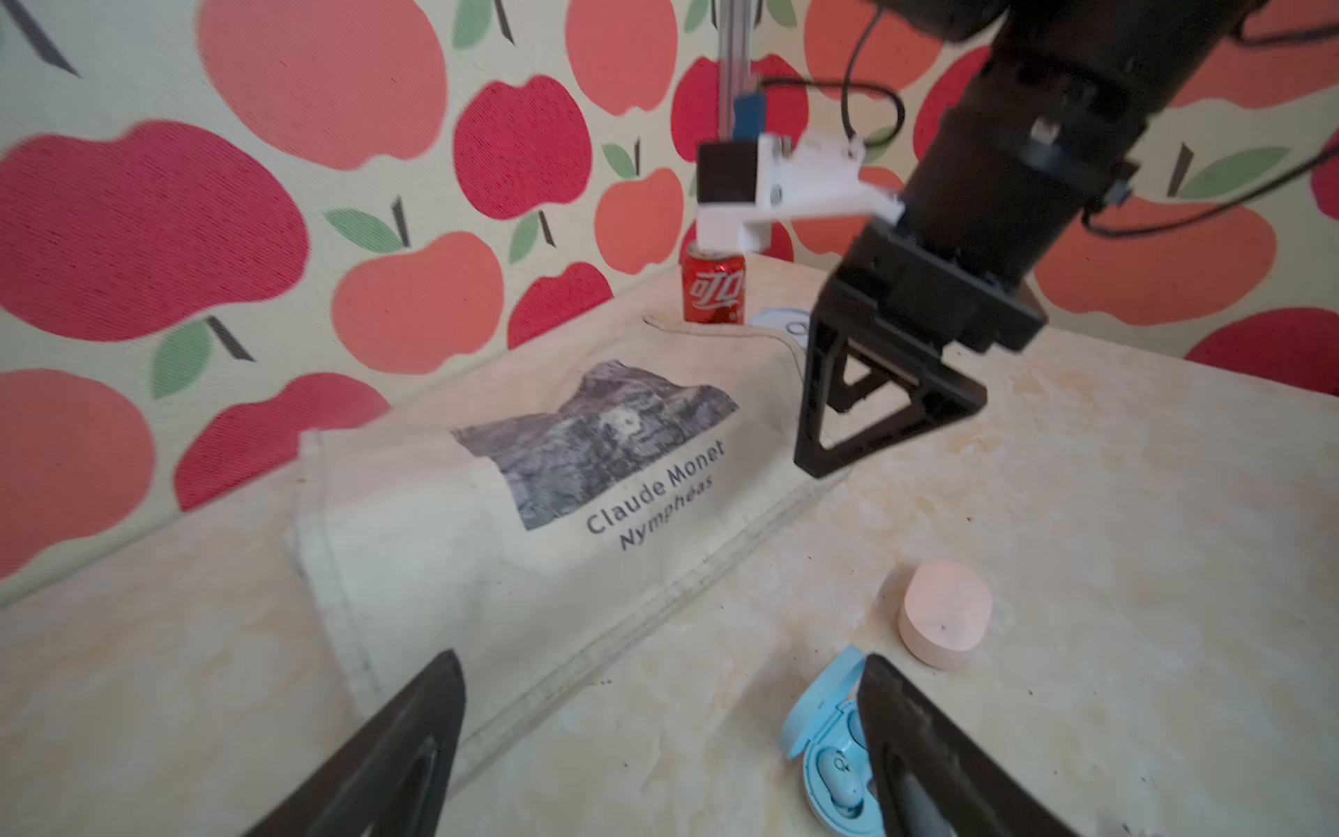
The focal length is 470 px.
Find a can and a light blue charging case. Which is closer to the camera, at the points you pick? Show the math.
Can: at (713, 271), depth ≈ 44.7 cm
Light blue charging case: at (820, 725), depth ≈ 22.4 cm
Compare the depths: 22.4 < 44.7
Closer to the camera: light blue charging case
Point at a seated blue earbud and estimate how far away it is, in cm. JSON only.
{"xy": [839, 777], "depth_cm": 20.7}
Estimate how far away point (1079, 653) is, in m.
0.265
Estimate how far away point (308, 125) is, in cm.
40.5
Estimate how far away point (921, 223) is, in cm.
15.8
